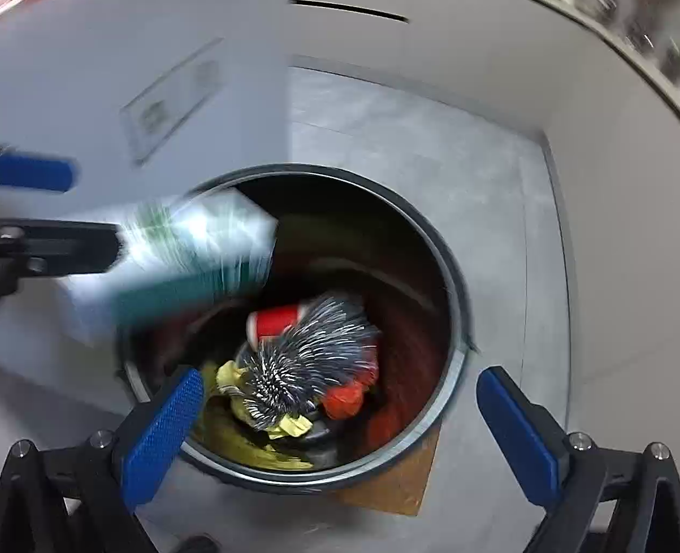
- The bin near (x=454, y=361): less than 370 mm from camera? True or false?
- True.
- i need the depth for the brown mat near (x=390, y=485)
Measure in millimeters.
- 353 mm.
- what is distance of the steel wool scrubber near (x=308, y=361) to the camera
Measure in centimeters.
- 33.2 cm.
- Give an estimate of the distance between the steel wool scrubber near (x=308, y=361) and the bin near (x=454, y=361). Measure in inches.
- 7.0 in.
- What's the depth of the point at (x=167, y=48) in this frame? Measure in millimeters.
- 263 mm.
